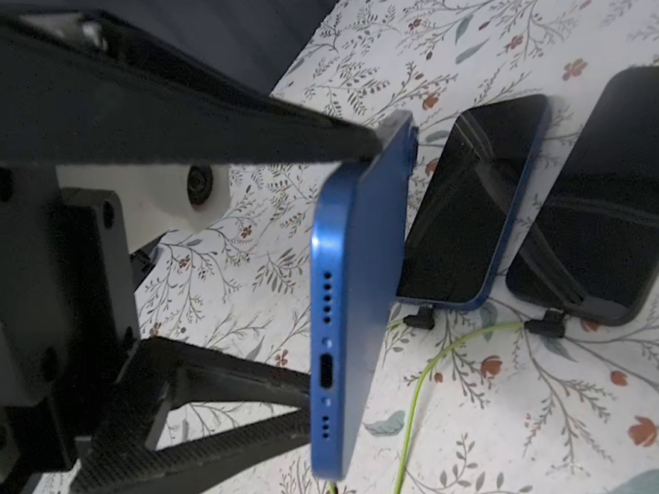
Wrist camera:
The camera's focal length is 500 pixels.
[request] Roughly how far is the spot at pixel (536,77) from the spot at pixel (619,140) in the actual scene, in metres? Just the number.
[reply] 0.100
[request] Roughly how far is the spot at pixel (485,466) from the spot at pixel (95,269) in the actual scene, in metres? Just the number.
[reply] 0.175
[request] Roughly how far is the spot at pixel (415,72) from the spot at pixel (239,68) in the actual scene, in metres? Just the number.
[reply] 0.305
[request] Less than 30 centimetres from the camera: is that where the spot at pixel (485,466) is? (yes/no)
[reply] yes
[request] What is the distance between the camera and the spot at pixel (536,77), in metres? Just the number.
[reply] 0.350
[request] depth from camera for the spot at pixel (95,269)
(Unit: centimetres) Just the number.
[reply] 14.9
